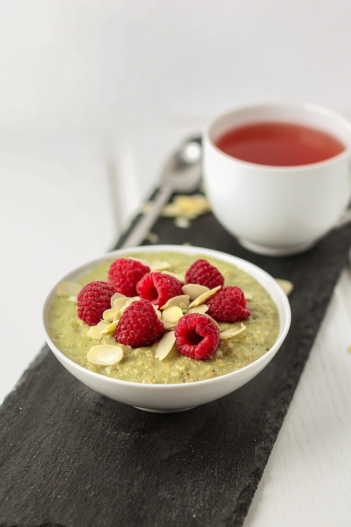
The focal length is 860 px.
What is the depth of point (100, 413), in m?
0.451
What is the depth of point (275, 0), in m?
0.770
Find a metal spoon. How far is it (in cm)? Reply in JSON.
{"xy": [171, 184], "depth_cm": 66.3}
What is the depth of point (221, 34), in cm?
79.7
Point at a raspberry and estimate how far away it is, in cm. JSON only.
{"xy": [139, 325], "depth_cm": 42.2}
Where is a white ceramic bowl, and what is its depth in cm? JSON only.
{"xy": [177, 390], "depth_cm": 40.4}
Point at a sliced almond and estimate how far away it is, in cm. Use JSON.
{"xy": [105, 354], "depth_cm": 42.3}
